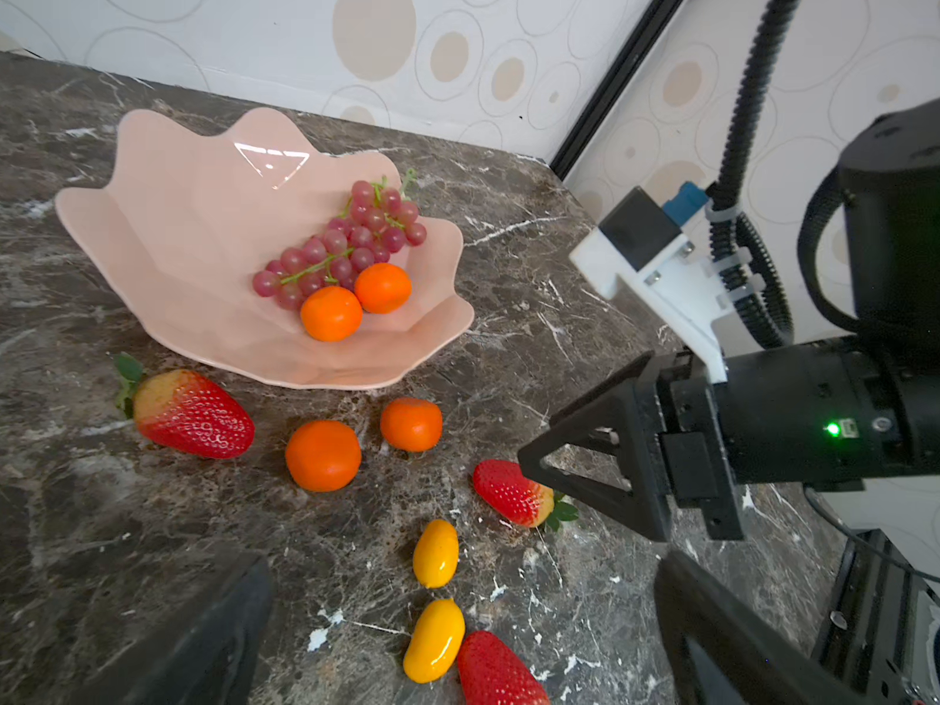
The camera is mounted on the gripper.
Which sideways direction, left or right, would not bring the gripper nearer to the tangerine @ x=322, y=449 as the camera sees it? right
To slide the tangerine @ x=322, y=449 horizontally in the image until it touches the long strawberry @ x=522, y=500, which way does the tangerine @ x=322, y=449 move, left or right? right
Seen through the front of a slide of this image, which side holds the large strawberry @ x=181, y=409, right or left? left
